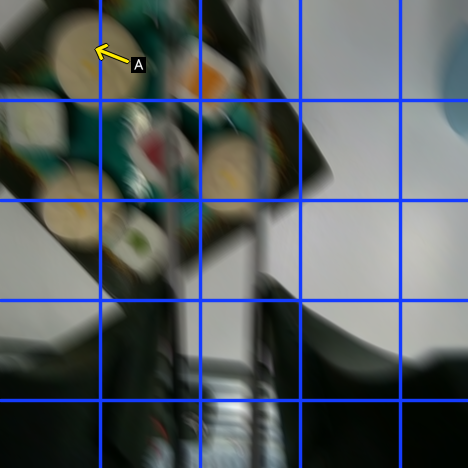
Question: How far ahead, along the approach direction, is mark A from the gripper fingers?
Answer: 0.156 metres

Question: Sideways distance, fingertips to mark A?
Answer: 0.076 metres left

